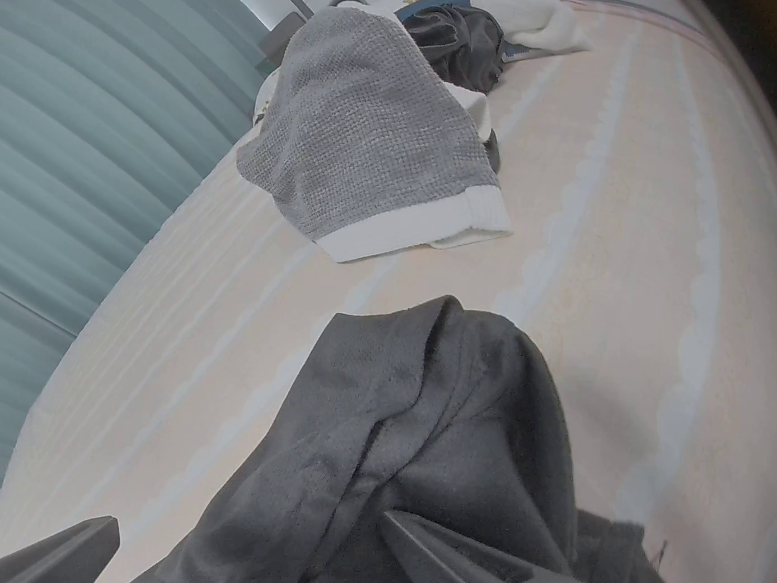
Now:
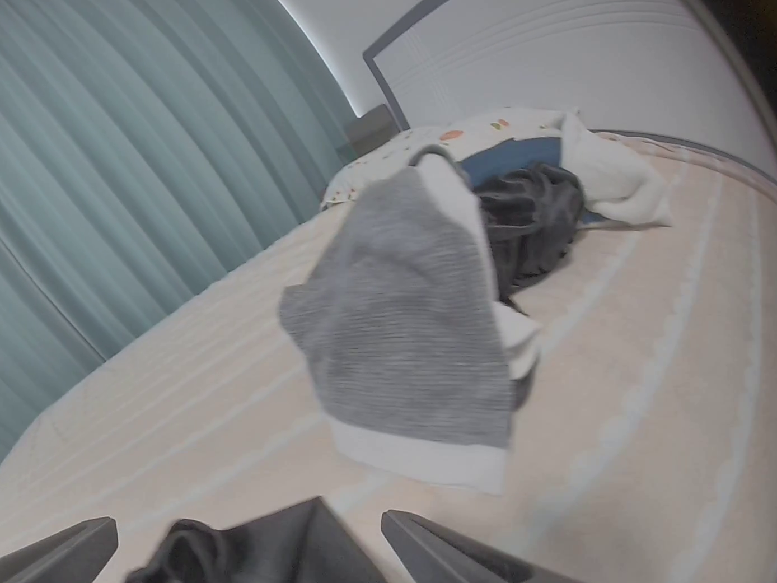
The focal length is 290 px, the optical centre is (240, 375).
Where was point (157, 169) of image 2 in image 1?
[77, 130]
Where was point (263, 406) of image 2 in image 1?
[247, 271]
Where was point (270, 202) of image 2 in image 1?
[202, 132]
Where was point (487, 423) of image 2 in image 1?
[470, 167]
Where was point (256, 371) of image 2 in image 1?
[231, 252]
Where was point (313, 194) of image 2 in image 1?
[243, 115]
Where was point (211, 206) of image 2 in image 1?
[142, 152]
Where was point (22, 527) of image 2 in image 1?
[42, 503]
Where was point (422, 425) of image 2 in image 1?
[411, 190]
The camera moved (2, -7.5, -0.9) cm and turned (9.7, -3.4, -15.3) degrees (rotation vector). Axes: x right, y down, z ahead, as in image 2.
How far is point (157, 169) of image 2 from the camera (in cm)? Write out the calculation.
Same point in image 1: (77, 130)
Lens distortion: too large to triangulate
Depth by eye ≈ 107.7 cm
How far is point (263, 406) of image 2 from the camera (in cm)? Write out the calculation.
Same point in image 1: (247, 271)
Lens distortion: small
Corrected for the turn = (247, 271) rotated by (-9.7, 3.4, 15.3) degrees = (283, 330)
Disparity in y = 330 - 406 = -76 px
Pixels from centre = 330 - 375 = -45 px
Depth = (focal length · move down - pixels from centre · move ahead) / disparity = (290 · (-7.5) - (-45) · (-0.9)) / (-76) = (-2175 - 40.5) / (-76) = -2215.5 / (-76) = 29.2 cm
